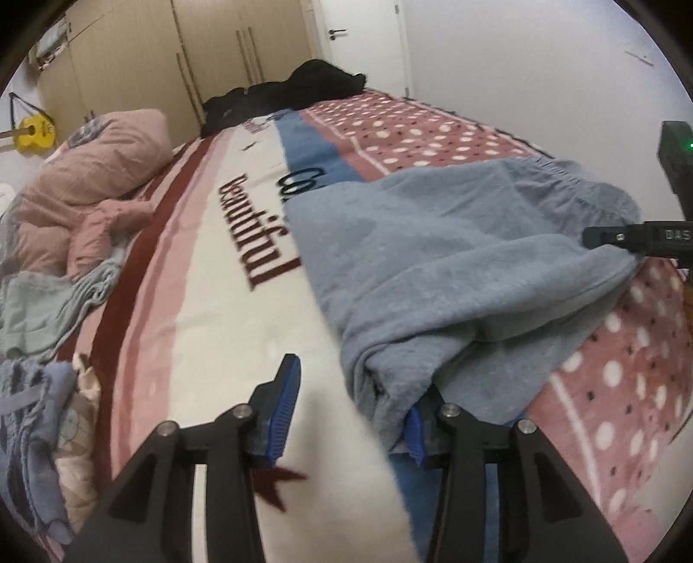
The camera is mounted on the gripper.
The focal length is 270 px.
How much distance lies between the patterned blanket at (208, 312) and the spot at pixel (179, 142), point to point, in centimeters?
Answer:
191.0 centimeters
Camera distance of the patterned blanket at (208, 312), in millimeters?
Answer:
200 millimeters
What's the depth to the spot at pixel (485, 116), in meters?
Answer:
1.458 meters
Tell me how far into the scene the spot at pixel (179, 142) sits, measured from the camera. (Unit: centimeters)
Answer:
138.6 centimeters
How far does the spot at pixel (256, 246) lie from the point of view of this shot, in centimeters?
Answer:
24.6 centimeters
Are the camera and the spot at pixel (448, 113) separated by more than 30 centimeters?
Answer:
yes
